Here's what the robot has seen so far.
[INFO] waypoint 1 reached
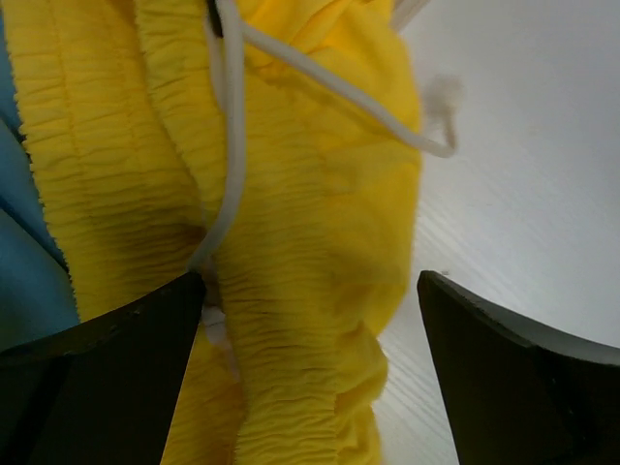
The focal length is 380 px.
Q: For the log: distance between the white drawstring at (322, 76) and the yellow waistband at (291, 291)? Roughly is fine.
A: 8 centimeters.
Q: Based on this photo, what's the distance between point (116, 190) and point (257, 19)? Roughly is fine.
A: 8 centimeters.
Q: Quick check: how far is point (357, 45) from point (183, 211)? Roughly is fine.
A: 9 centimeters.
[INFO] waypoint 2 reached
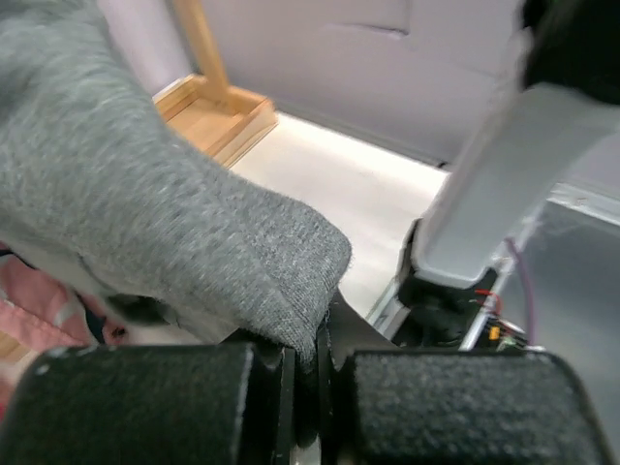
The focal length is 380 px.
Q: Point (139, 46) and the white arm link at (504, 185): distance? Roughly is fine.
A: 88 centimeters.
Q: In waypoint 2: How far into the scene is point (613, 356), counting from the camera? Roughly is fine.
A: 40 centimeters.
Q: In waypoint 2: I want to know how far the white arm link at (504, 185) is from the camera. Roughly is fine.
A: 22 centimeters.
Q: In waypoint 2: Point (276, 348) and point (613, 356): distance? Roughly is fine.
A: 48 centimeters.
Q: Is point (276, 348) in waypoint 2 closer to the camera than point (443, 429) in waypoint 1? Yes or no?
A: Yes.
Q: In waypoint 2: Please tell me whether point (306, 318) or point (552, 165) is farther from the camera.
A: Point (552, 165).
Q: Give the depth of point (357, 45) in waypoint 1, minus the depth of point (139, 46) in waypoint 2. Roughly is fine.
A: -69 centimeters.
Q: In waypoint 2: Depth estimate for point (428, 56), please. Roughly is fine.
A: 56 centimeters.
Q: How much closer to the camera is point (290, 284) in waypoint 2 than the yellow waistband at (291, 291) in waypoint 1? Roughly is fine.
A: 3 centimeters.
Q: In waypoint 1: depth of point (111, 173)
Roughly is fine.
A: 13 centimeters.
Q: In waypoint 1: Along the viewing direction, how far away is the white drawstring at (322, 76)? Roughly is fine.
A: 13 centimeters.
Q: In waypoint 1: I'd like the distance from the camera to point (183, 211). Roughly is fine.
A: 13 centimeters.
